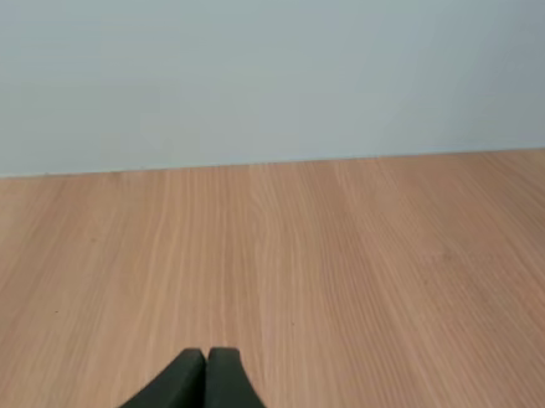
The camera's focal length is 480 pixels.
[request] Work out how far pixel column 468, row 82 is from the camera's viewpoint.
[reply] 47.4cm
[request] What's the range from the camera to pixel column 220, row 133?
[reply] 47.8cm
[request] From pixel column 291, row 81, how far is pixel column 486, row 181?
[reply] 20.5cm
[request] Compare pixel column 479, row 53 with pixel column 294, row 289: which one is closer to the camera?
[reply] Pixel column 294, row 289
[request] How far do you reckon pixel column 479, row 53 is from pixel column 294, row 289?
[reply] 29.7cm
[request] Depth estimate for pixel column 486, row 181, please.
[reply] 45.6cm
